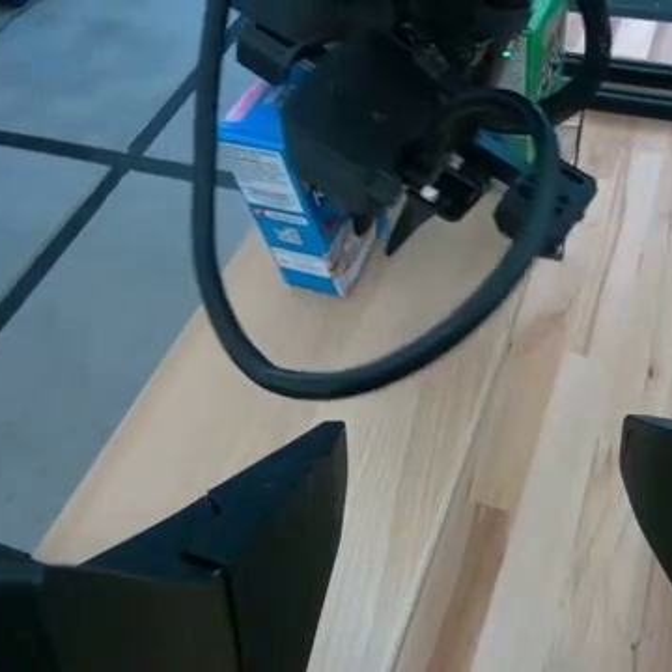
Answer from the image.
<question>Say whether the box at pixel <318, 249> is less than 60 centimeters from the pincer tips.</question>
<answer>Yes</answer>
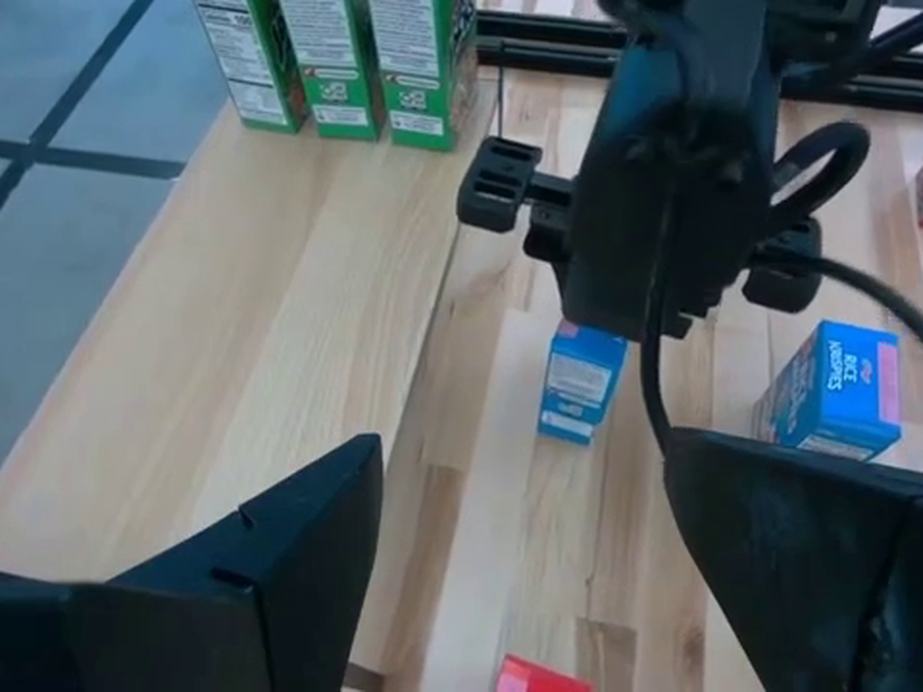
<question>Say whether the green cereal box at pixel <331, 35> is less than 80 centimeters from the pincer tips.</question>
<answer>Yes</answer>
